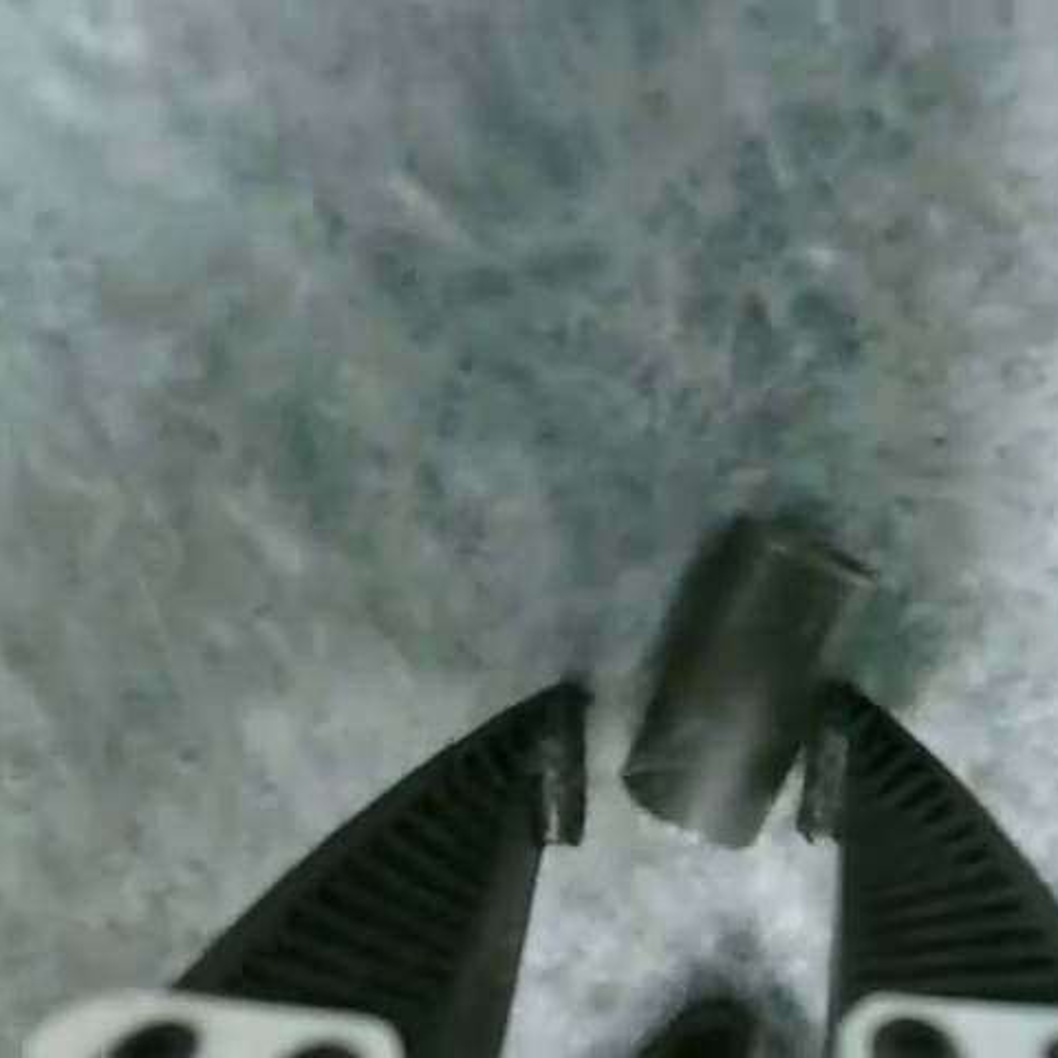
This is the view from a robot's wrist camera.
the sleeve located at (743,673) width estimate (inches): 0.8
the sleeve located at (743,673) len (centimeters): 3.9
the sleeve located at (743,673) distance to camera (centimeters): 11.5
